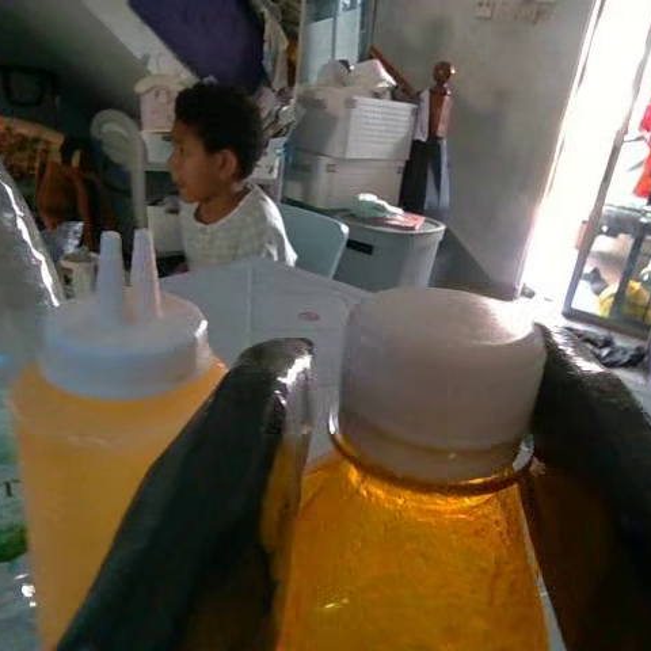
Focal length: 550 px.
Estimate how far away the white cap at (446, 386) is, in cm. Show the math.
Real size ≈ 2.8 cm
Edges: (342, 376), (536, 395)
Size in the image = sqrt((536 - 342)^2 + (395 - 376)^2) = 195 px
Depth = focal length * real size / size in the image = 550 * 2.8 / 195 = 7.9 cm
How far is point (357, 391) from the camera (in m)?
0.08
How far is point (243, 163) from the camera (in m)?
1.09
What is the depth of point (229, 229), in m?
1.13
